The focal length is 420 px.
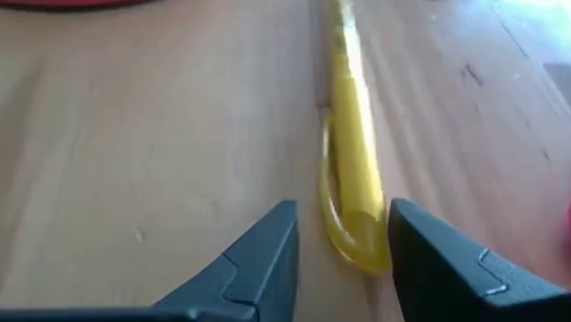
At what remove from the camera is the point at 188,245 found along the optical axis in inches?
3.92

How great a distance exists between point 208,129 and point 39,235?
0.05 meters

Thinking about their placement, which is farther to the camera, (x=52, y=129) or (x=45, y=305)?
(x=52, y=129)

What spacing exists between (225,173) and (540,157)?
0.328 ft

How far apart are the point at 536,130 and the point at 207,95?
11.0 cm

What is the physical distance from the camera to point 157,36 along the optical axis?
0.14 metres

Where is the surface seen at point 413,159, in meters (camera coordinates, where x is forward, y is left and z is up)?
(0.124, -0.039, 0.001)

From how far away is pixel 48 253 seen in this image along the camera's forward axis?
94 millimetres

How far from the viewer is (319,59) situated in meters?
0.14

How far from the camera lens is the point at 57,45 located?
0.431ft

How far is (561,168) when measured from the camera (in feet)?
0.42

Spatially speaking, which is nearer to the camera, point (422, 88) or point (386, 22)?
point (422, 88)

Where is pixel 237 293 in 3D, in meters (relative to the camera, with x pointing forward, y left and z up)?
(0.061, 0.007, -0.019)

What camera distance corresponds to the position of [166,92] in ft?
0.41

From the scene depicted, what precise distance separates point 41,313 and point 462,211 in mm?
105

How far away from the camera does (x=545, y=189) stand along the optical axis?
0.12 metres

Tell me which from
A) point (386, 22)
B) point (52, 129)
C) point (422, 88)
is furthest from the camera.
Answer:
point (386, 22)

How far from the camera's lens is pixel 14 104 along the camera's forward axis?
0.12 metres

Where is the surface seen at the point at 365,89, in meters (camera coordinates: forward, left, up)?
(0.136, -0.027, 0.024)

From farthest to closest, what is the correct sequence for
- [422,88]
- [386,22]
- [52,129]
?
[386,22]
[422,88]
[52,129]

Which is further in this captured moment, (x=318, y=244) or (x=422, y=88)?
(x=422, y=88)

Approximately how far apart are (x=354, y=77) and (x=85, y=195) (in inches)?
3.33

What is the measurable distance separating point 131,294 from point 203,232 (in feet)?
0.07
